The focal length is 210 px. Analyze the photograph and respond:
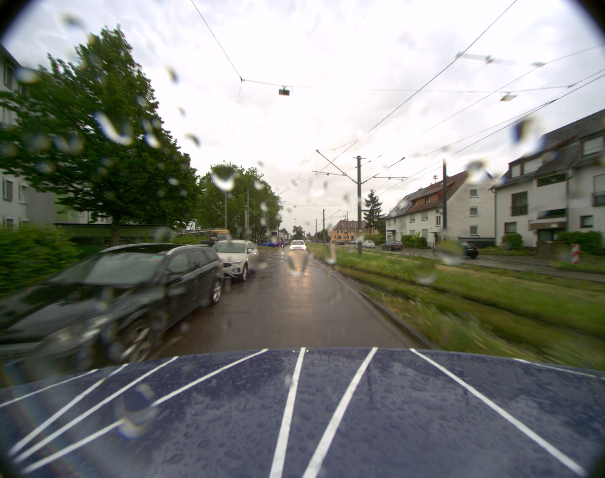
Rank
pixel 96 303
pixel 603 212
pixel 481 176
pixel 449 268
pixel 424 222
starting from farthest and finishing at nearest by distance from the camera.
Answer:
1. pixel 424 222
2. pixel 481 176
3. pixel 603 212
4. pixel 449 268
5. pixel 96 303

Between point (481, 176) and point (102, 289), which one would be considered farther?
point (481, 176)

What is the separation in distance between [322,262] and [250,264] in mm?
6492

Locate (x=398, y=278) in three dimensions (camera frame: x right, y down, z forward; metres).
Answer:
(3.60, 1.41, 8.10)

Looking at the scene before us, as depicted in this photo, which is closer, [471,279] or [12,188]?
[471,279]

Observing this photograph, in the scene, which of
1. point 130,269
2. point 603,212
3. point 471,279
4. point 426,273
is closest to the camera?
point 130,269

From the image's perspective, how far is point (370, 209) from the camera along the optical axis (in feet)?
190

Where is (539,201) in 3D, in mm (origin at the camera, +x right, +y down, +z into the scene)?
(20088, -3437, 18121)

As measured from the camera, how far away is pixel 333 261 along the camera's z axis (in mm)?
13809

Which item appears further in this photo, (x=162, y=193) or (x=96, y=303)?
(x=162, y=193)

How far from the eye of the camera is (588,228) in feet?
50.4

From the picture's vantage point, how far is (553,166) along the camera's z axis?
1726cm

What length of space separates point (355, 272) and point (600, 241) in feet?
59.6

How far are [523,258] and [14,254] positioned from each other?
26.1m

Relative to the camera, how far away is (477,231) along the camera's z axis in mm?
30498

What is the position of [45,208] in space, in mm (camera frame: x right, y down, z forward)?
(-20748, -2623, 17044)

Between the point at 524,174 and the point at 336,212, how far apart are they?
78.6ft

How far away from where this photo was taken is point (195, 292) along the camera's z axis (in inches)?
161

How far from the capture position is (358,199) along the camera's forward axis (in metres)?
14.3

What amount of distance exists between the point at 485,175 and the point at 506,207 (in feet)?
38.9

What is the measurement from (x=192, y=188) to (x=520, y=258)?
24.0 metres

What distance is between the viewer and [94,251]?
1134cm

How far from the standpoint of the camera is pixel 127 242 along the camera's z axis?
1199 cm
